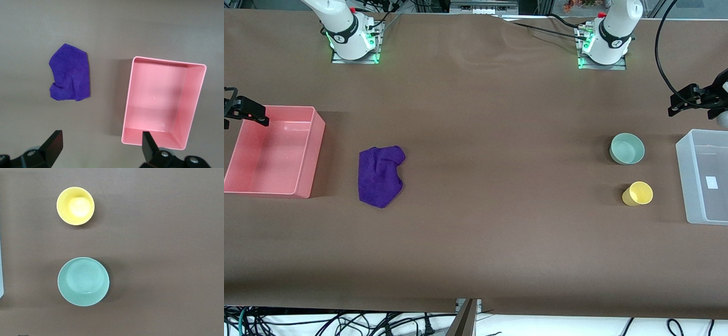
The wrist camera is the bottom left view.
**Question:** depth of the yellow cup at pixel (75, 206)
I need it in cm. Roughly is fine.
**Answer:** Approx. 55 centimetres

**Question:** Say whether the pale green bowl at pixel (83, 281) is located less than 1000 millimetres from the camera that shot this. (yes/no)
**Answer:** Yes

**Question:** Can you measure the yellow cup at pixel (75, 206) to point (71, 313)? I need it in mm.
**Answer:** Approx. 274 millimetres

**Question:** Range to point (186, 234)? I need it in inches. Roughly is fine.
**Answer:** Approx. 23 inches

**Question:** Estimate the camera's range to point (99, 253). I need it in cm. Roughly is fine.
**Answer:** Approx. 58 centimetres

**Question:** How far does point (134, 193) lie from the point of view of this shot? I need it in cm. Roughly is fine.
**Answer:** Approx. 55 centimetres

